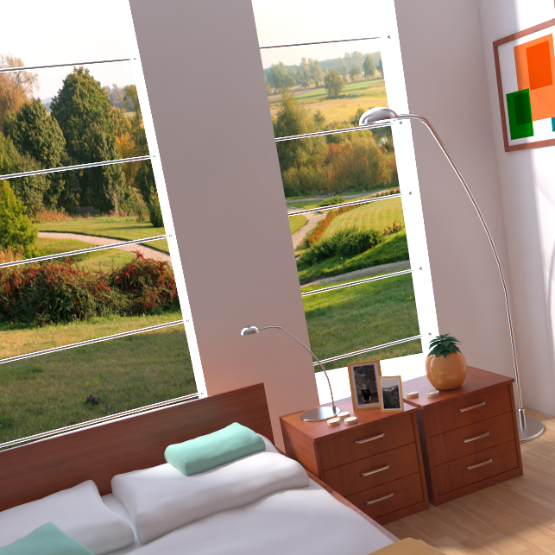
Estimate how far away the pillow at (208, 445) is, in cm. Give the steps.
Opposite edges: (170, 464), (258, 433)
Actual size ≈ 35.1 cm
Size in pixels = √((258 − 170)² + (464 − 433)²) = 93 px
Focal length ≈ 770 px
Distance = focal length × actual size ÷ size in pixels = 770 × 35.1 ÷ 93 = 290.6 cm
